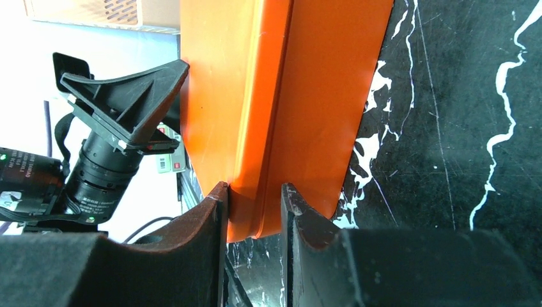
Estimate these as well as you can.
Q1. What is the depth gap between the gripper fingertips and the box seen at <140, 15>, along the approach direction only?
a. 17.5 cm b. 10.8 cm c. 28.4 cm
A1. c. 28.4 cm

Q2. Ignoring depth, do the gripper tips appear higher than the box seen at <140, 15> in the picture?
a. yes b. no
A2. b. no

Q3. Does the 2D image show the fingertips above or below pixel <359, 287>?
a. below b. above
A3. b. above

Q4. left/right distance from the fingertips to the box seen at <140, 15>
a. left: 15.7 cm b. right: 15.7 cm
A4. a. left: 15.7 cm

